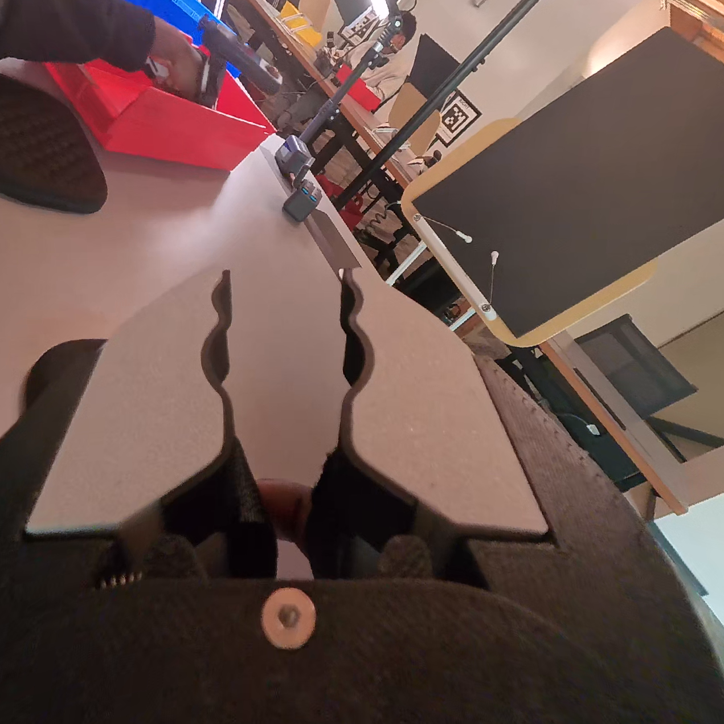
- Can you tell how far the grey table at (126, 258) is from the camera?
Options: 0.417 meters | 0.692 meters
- 0.417 meters
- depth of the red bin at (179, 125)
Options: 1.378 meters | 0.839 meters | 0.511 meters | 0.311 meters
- 0.511 meters
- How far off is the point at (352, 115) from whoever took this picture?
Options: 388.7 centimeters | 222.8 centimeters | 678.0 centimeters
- 222.8 centimeters
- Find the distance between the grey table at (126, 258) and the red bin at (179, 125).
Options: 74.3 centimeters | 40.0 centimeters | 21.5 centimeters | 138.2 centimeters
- 21.5 centimeters
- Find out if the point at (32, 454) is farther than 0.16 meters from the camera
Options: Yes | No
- No
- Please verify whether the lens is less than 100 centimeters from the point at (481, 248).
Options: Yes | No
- Yes
